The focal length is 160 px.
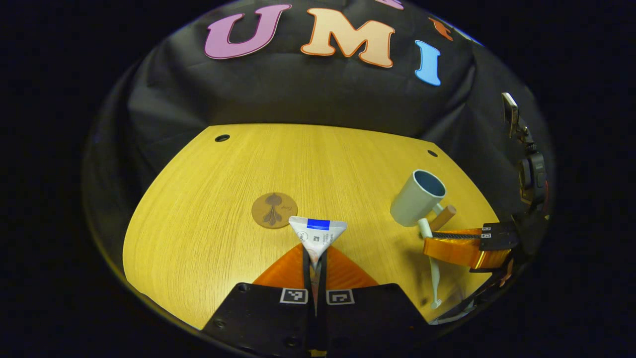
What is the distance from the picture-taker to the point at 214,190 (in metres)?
0.290

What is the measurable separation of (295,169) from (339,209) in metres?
0.156

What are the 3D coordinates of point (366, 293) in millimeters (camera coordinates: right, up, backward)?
(26, -67, -62)

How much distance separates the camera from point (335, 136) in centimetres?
54.6

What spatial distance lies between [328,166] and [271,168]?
0.462 ft

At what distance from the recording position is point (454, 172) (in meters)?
0.486

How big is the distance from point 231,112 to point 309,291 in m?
0.662

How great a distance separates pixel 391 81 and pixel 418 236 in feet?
2.007

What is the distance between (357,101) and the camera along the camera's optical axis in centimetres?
52.4

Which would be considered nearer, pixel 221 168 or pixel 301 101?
pixel 221 168

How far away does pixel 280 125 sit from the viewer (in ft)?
1.889

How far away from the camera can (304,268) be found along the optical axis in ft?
0.319

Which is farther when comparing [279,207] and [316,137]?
[316,137]

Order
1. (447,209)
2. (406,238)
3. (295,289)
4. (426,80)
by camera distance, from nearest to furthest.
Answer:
(295,289) → (447,209) → (406,238) → (426,80)

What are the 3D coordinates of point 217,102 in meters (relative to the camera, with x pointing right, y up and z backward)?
(-0.382, 0.348, -0.444)

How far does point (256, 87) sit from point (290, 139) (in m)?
0.267

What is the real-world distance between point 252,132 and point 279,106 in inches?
5.88

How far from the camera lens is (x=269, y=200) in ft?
0.947

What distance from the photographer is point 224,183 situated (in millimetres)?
310

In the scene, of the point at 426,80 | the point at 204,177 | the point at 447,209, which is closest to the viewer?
the point at 447,209

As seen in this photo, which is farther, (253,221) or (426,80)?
(426,80)

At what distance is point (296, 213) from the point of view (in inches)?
10.63

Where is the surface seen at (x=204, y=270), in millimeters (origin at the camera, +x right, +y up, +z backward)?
(-171, -150, -158)
